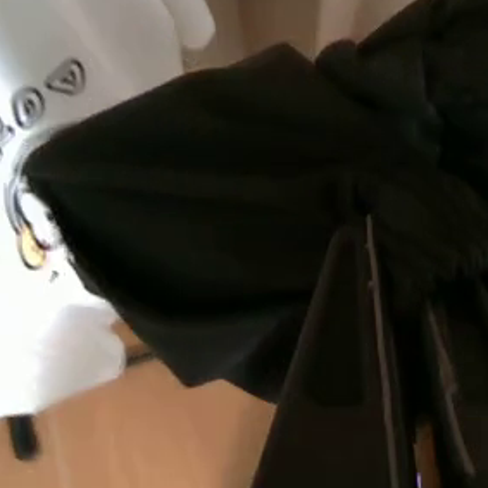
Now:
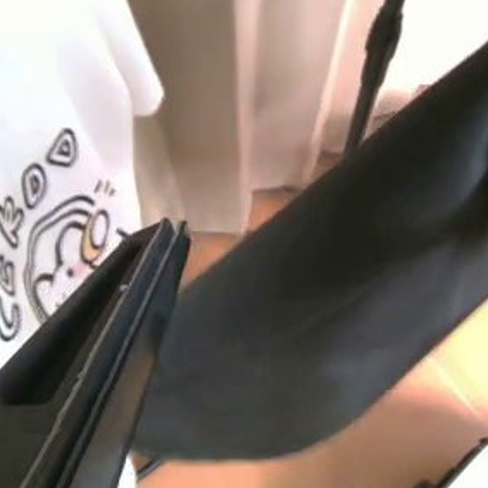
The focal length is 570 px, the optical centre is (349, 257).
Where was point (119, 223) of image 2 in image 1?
hidden
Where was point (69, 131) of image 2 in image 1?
[77, 62]
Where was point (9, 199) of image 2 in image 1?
out of view
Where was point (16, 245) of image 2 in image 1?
out of view
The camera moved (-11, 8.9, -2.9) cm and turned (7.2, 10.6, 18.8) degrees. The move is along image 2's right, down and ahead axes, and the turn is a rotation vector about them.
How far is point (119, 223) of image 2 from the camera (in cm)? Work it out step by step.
Match in image 1: hidden, so can't triangulate
Depth ≈ 58.6 cm
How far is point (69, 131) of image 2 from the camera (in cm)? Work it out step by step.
Match in image 1: (77, 62)
Lens distortion: small
Corrected for the turn = (77, 62) rotated by (-7.2, -10.6, -18.8) degrees = (-99, 243)
Parallax in x = -99 - 69 = -168 px
Pixels from centre = -99 - 349 = -448 px
Depth = (focal length * move right - pixels from centre * move ahead) / parallax = (570 * (-11) - (-448) * (-2.9)) / (-168) = (-6270 - 1299.2) / (-168) = -7569.2 / (-168) = 45.1 cm
